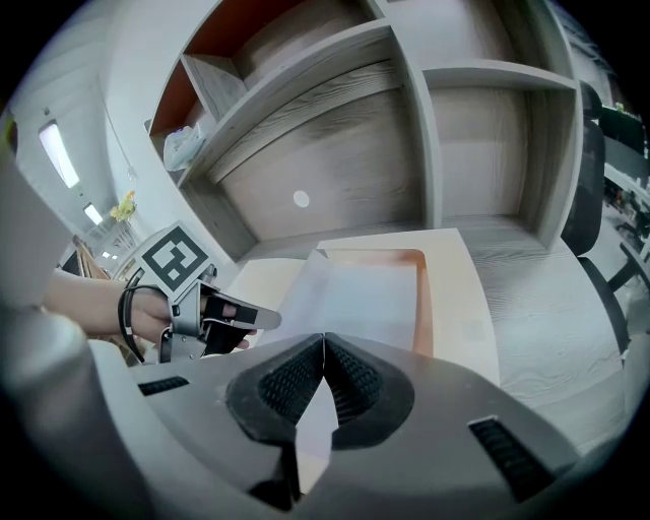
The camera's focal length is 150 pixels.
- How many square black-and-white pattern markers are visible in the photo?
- There is one square black-and-white pattern marker visible.
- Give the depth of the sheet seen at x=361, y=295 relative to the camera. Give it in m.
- 0.246 m
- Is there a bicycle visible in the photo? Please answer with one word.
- No
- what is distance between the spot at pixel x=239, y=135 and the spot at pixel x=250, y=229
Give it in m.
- 0.350 m
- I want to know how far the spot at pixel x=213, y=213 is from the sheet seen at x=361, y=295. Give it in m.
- 0.546 m
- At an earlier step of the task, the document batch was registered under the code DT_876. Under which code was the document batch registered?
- The document batch was registered under the code DT_876.
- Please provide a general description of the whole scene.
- A gripper is positioned over a pale wooden surface on which sheets of paper and folder-like items are lying, with an open shelving unit behind them. On the left, a person's arm extends towards the papers beside a device bearing a square black-and-white marker. Dark office-style chairs can be seen at the right edge.
